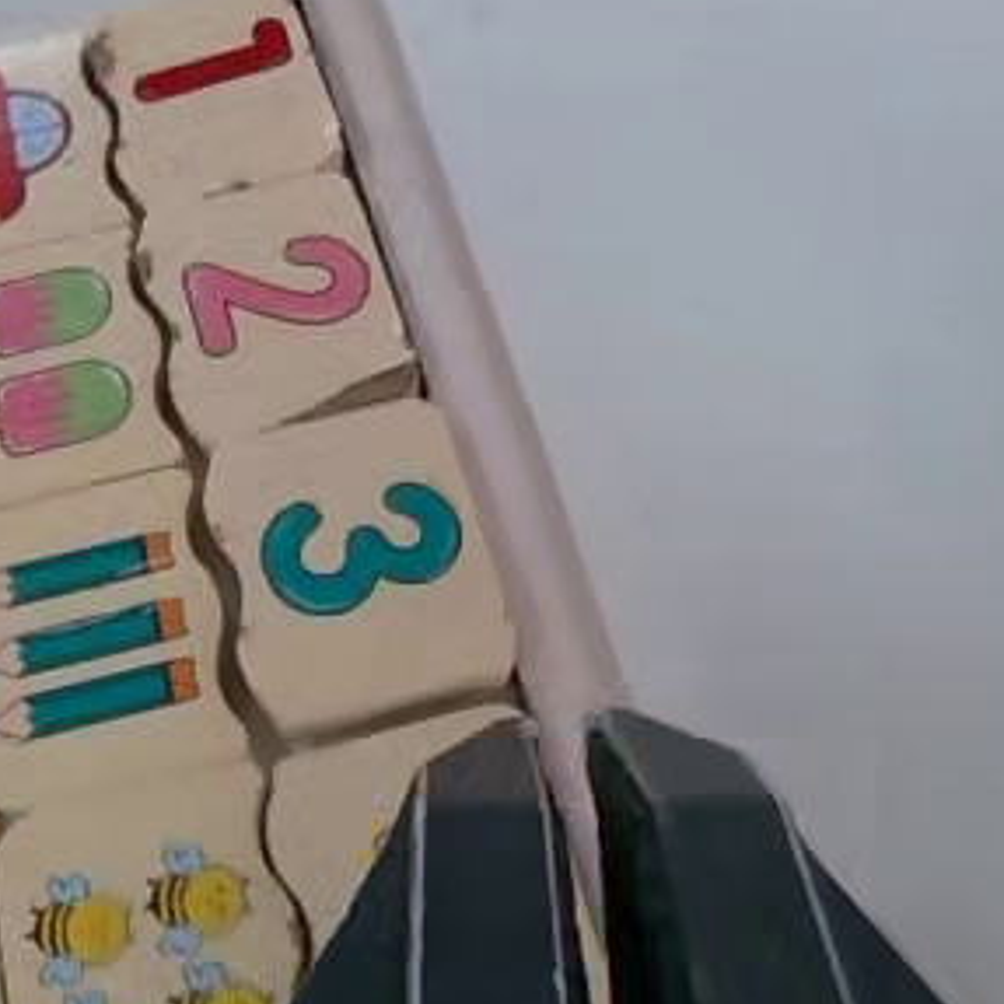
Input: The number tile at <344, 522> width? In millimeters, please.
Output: It's about 26 millimeters across.
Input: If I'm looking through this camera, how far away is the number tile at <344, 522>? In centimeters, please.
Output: Approximately 14.5 centimeters.
